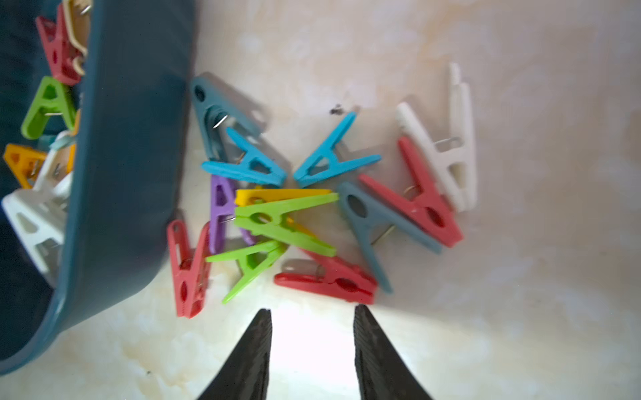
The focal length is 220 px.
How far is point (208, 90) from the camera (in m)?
0.138
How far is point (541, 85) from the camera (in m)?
0.116
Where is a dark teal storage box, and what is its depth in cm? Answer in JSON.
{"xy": [139, 63], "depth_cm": 10.7}
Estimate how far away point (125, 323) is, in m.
0.160
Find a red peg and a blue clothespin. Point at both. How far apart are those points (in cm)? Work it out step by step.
Red peg: pixel (61, 53), depth: about 16.5 cm
Blue clothespin: pixel (337, 167), depth: about 12.5 cm
Gap in the image plane: about 21.6 cm
Depth gap = 16.5 - 12.5 = 4.0 cm
Distance = sqrt(gap in the image plane^2 + depth gap^2) = sqrt(21.6^2 + 4.0^2) = 22.0 cm
